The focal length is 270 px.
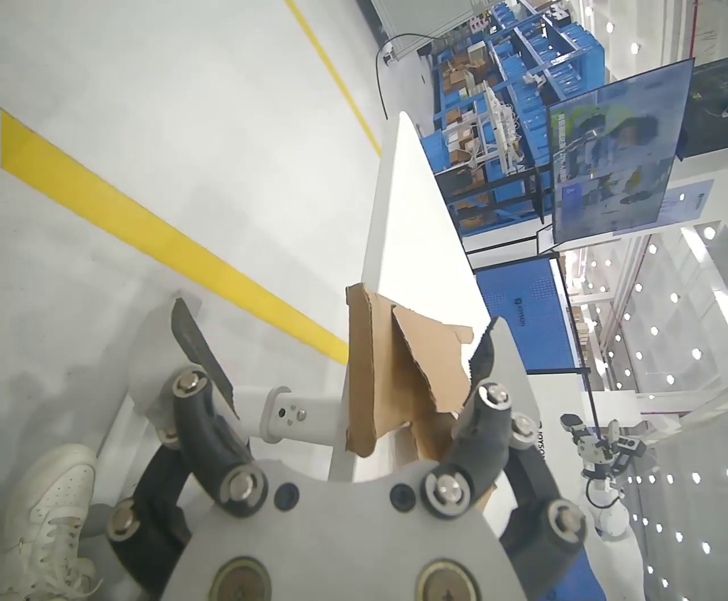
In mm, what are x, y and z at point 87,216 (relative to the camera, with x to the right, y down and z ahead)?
(-515, -176, 506)

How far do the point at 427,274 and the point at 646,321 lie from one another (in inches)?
251.80

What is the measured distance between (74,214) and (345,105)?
1570mm

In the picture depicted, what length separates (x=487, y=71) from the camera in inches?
149.58

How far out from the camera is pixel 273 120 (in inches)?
40.38

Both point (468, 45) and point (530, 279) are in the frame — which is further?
point (468, 45)

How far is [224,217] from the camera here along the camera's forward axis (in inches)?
30.74

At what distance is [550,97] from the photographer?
2865mm

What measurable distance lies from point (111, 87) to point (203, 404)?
88.1 centimetres

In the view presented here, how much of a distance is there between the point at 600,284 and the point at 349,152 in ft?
17.783

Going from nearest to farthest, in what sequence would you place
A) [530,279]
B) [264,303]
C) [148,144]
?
[148,144]
[264,303]
[530,279]

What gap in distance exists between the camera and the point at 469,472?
6.3cm

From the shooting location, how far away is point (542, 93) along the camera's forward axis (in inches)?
116.25

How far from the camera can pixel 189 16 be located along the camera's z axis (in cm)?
76.4

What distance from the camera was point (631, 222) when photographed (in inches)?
83.90

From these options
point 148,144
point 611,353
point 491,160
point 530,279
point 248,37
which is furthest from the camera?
point 611,353

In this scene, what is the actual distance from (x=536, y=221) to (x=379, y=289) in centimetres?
357.9

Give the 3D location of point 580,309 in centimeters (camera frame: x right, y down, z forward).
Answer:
(409.8, 6.2, 461.9)

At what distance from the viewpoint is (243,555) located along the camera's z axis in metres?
0.047

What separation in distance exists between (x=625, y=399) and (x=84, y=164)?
21.179ft

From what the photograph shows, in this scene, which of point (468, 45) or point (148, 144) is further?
point (468, 45)

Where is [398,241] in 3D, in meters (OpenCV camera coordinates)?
(0.037, -0.048, 0.200)

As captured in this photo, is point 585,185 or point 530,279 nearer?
point 585,185
